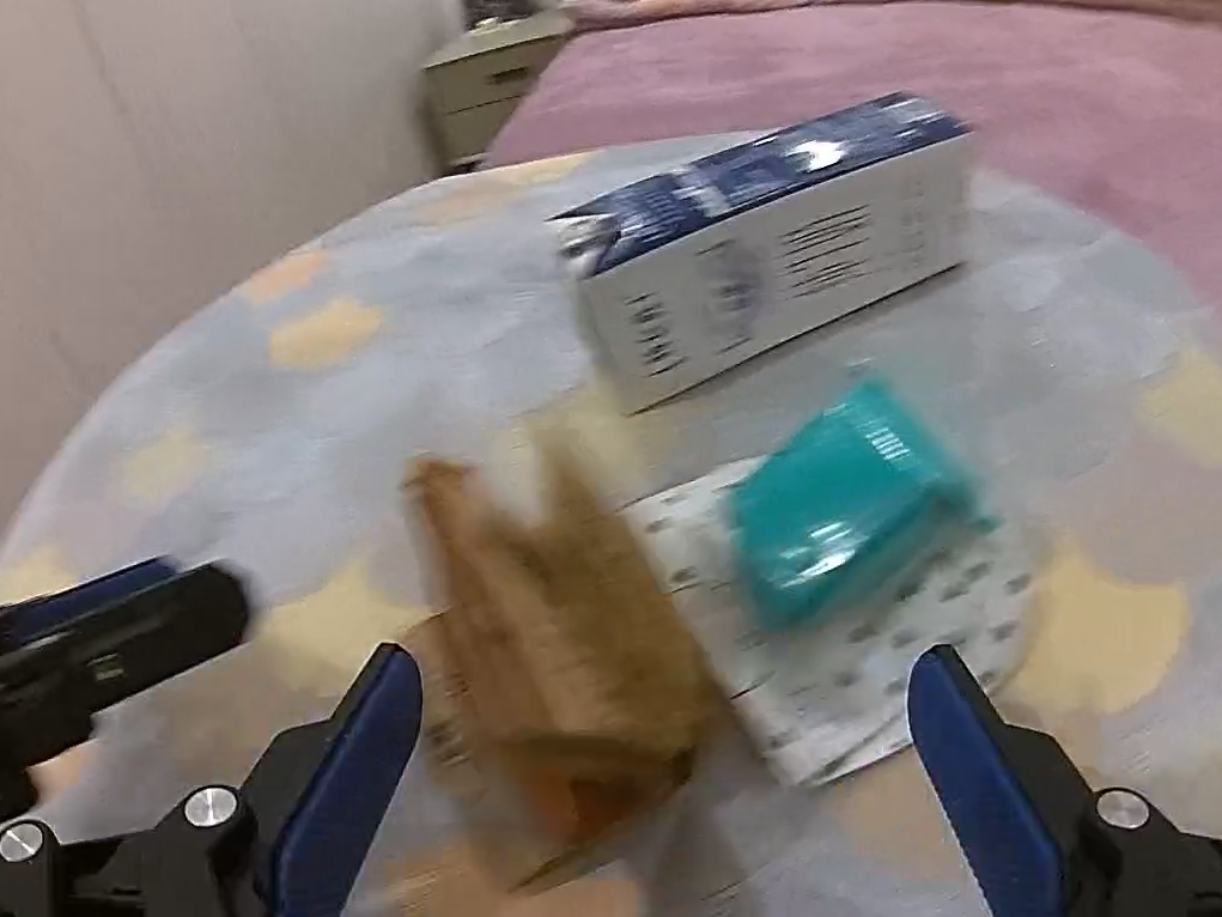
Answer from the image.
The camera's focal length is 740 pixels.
Q1. Would you be wrong to say the teal packet at (x=841, y=509) is in neither the centre nor the left of the picture?
A1. No.

Q2. Say the teal packet at (x=841, y=509) is blown leftward. Does it drift toward the middle or the edge of the image?
A2. The middle.

